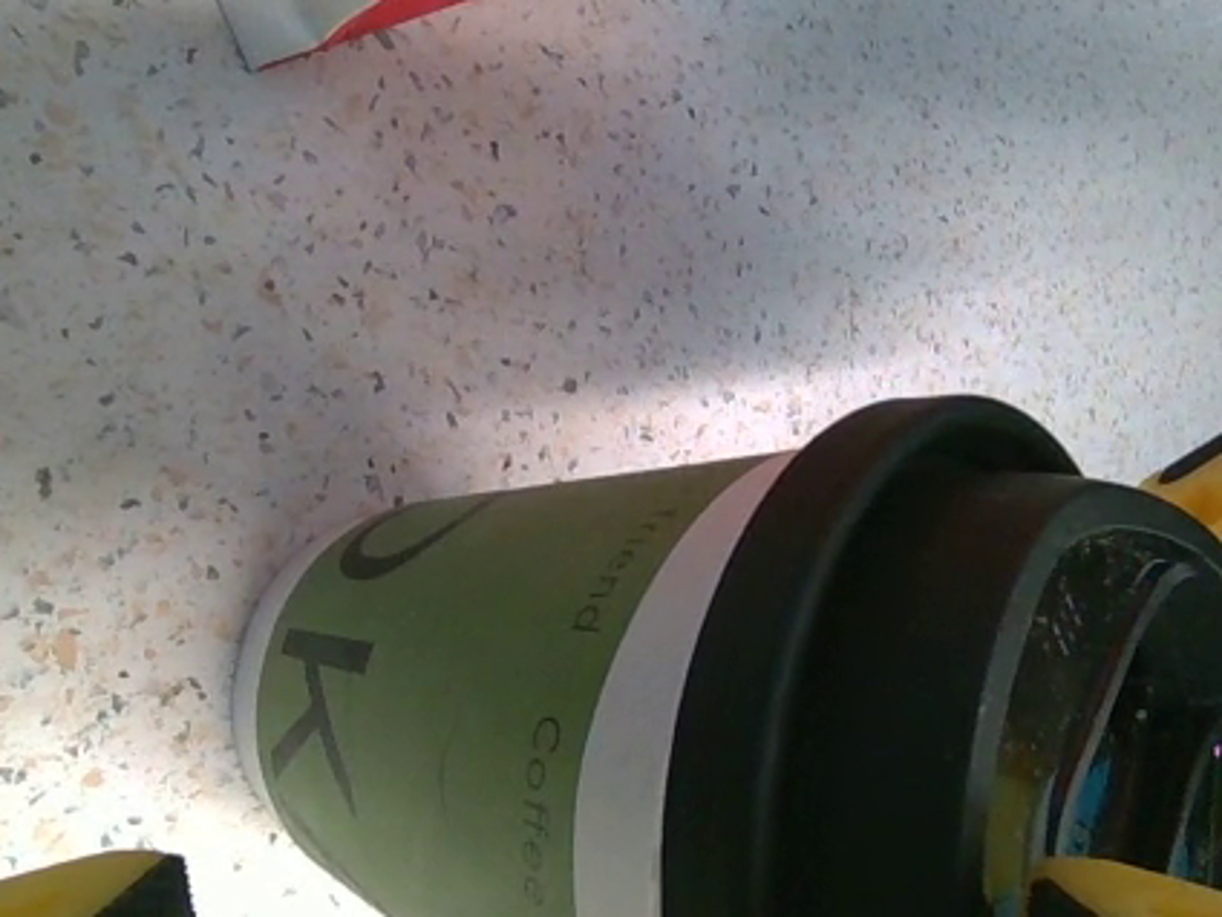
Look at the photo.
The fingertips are 4 inches off the table.
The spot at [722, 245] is 0 inches above the table.
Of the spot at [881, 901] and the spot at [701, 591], the spot at [881, 901] is higher.
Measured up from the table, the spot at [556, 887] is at 4 inches.
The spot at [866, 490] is 5 inches above the table.
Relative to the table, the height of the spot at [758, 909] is 5 inches.
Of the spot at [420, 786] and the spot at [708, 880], the spot at [708, 880] is higher.
